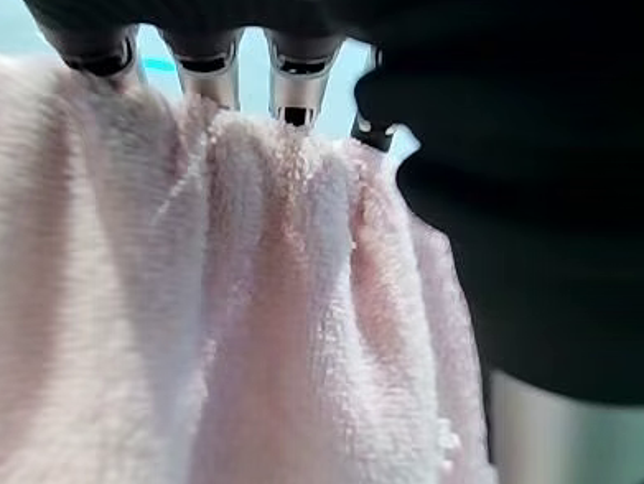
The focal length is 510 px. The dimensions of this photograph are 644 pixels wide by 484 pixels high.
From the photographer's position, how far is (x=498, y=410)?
0.08 m

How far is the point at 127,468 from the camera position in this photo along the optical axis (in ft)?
0.36

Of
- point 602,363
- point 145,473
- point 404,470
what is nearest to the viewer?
point 602,363

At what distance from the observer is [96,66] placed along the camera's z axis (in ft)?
0.36

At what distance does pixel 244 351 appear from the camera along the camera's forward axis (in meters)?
0.14

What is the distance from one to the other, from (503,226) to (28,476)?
0.11 meters

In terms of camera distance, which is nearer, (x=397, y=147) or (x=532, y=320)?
(x=532, y=320)

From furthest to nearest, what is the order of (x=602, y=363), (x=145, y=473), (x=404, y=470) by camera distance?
(x=404, y=470), (x=145, y=473), (x=602, y=363)

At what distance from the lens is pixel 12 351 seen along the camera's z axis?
11.4cm

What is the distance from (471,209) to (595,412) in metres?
0.03

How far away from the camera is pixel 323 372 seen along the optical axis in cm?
14.1

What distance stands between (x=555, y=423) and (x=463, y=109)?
45 mm

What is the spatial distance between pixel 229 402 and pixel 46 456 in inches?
1.80

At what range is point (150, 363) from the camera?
120 mm

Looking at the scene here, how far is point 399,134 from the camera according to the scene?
160 millimetres

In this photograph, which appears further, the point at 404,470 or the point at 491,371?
the point at 404,470

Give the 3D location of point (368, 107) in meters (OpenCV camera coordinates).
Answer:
(0.006, -0.018, 0.070)

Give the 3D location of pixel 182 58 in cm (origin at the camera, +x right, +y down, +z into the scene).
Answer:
(-3.3, -4.3, 11.8)

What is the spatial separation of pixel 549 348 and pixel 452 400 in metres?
0.11

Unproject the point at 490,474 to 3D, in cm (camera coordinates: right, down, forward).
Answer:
(5.1, 7.2, 16.2)

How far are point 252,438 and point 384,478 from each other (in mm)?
37

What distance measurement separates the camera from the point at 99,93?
12.3cm

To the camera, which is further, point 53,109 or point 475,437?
point 475,437
